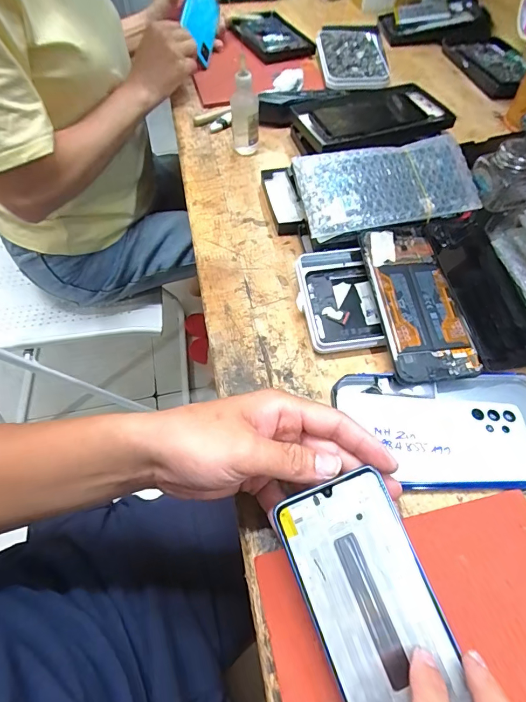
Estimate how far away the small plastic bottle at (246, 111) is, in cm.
51.5
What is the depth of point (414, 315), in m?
0.361
